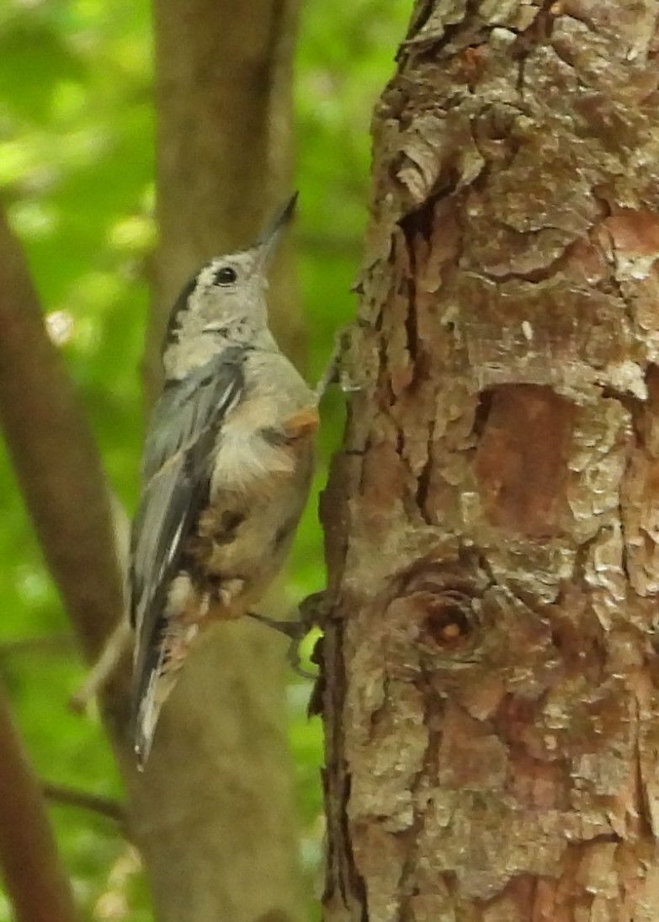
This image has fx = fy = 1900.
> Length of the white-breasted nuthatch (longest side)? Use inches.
5.4 inches
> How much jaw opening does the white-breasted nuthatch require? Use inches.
1.5 inches
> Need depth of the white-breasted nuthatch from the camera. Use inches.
17.4 inches
